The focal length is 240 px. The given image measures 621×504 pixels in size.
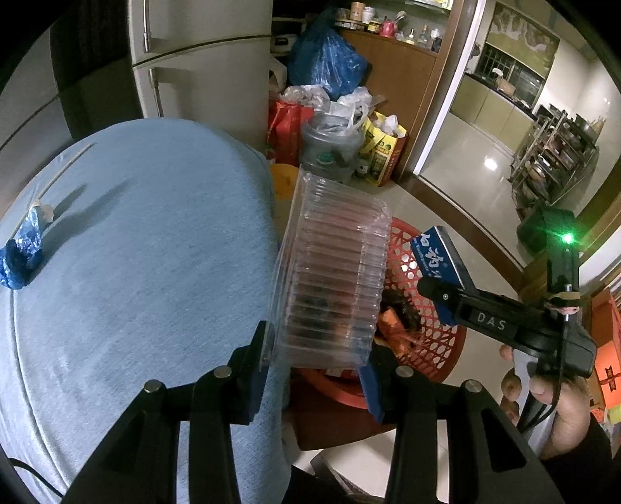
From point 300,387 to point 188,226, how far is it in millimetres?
252

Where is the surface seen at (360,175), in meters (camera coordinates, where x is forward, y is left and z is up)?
(1.187, -0.267, 0.480)

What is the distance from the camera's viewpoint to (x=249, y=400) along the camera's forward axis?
65 millimetres

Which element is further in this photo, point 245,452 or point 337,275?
point 245,452

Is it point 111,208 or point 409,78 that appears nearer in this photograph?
point 111,208

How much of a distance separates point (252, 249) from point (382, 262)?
0.447 feet

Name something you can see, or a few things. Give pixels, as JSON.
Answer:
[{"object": "thin stick", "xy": [64, 167]}, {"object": "crumpled blue wrapper", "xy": [21, 256]}]

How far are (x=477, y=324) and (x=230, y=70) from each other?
95.2 centimetres

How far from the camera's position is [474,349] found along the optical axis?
0.793m

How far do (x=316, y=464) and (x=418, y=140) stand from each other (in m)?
1.453

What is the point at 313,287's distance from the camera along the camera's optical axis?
0.267 feet

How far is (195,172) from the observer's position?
249 millimetres

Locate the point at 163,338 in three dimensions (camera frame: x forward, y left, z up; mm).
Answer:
(150, 111, -55)

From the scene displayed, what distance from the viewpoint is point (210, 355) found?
14.9 cm

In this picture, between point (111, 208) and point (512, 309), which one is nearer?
point (512, 309)

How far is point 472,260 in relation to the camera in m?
1.031

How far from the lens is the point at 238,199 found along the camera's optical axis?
229mm

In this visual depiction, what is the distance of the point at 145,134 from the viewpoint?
1.007 ft
